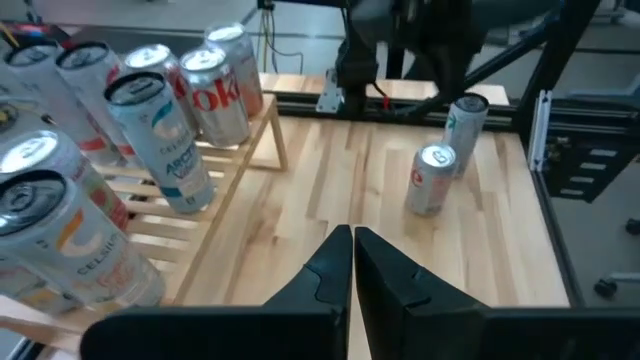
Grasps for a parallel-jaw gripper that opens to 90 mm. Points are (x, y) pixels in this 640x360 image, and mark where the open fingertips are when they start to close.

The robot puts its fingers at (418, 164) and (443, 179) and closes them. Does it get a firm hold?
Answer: No

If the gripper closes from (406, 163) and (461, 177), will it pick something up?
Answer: Yes

